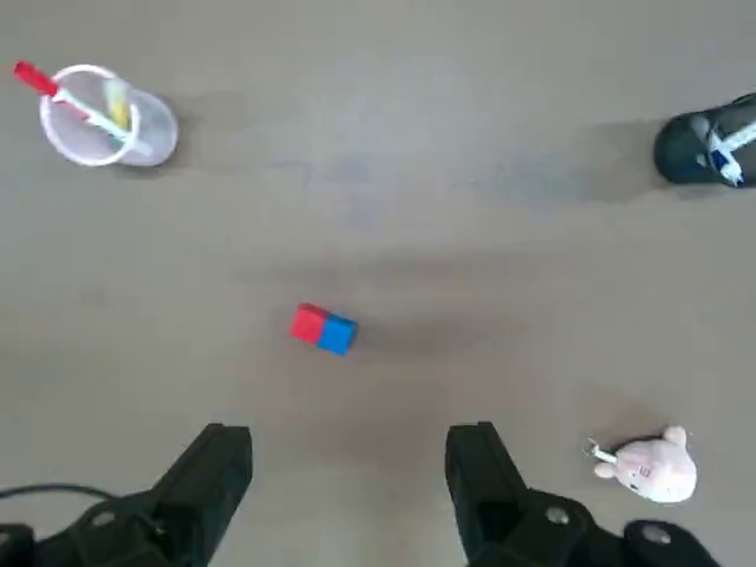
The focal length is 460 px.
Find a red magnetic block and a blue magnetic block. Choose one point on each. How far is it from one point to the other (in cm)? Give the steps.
Red magnetic block: pixel (308, 323), depth ~ 53.9 cm
Blue magnetic block: pixel (336, 336), depth ~ 54.0 cm
Offset across the image ~ 3.5 cm
Depth offset = 54.0 - 53.9 = 0.1 cm
Total distance = sqrt(offset across the image**2 + depth offset**2) = sqrt(3.5**2 + 0.1**2) = 3.5 cm
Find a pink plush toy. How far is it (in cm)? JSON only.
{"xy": [656, 469], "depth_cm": 55.6}
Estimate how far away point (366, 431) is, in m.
0.61
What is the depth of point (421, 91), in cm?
52.1
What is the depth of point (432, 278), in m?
0.56
